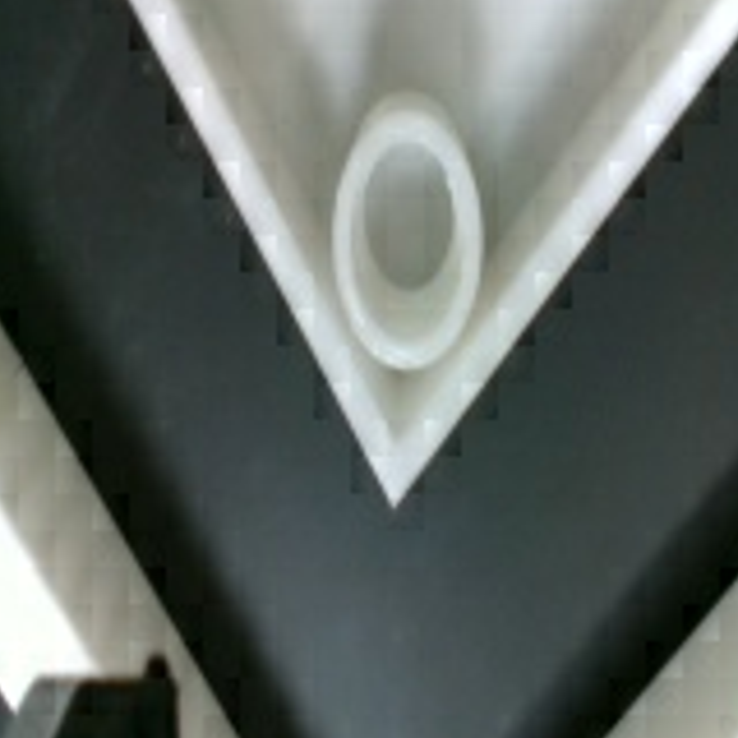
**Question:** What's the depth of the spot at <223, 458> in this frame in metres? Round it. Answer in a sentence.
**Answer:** The camera is 0.20 m from the spot at <223, 458>.

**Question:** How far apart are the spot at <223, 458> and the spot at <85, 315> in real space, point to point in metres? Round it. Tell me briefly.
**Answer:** Roughly 0.04 m in a straight line.

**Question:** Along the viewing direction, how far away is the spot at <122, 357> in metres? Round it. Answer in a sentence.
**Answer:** It's roughly 0.20 m from the lens.

